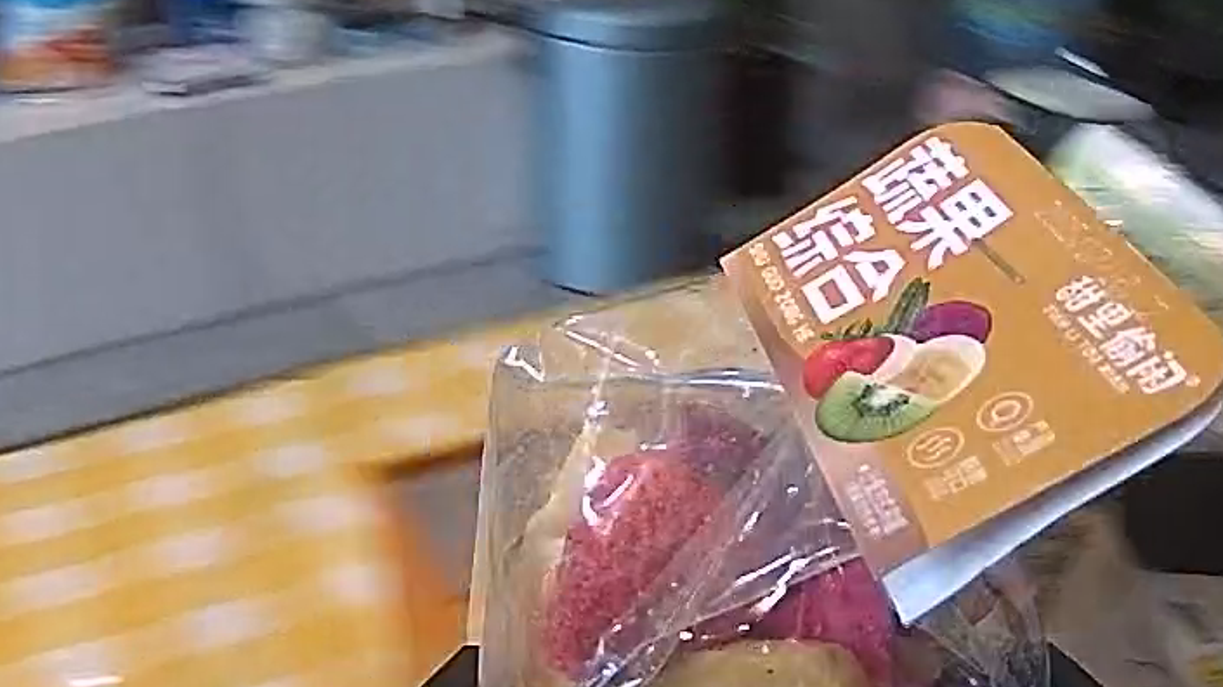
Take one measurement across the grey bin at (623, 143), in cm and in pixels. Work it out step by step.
Real size ~ 24.6 cm
Edges: (537, 141), (717, 126)
Size in the image = sqrt((717 - 537)**2 + (141 - 126)**2) = 181 px
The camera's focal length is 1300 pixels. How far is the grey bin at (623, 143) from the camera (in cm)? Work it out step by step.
Distance from the camera = focal length * real size / size in the image = 1300 * 24.6 / 181 = 176.7 cm
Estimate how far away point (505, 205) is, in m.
1.802
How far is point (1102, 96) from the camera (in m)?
2.223
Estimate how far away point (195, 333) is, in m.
1.578
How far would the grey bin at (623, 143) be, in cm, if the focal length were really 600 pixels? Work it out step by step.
Distance from the camera = focal length * real size / size in the image = 600 * 24.6 / 181 = 81.5 cm
